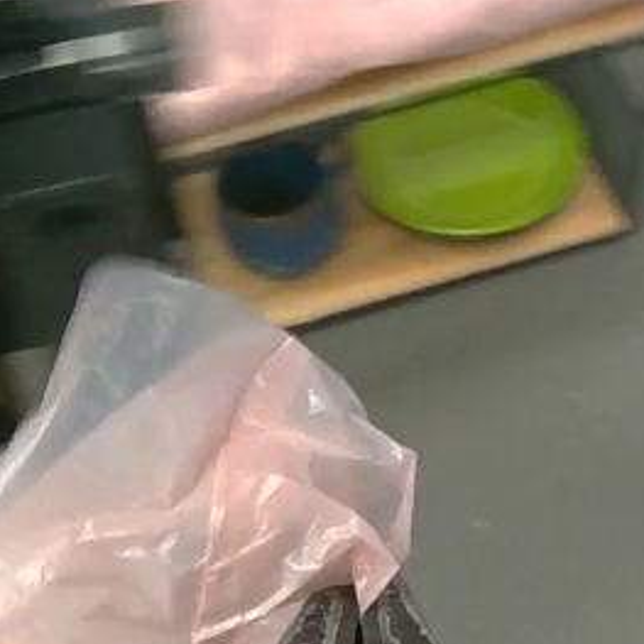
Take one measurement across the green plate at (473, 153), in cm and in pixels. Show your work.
Actual size ≈ 15.7 cm
Edge pixels: (364, 198), (587, 131)
Apparent size = √((587 - 364)² + (198 - 131)²) = 233 px
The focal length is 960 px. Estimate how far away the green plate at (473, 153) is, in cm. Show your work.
Distance = focal length × actual size / apparent size = 960 × 15.7 / 233 = 64.7 cm
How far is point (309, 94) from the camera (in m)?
0.48
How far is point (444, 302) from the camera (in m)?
0.64
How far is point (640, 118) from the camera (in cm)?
65.9
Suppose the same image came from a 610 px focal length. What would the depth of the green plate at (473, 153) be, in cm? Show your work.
Distance = focal length × actual size / apparent size = 610 × 15.7 / 233 = 41.1 cm
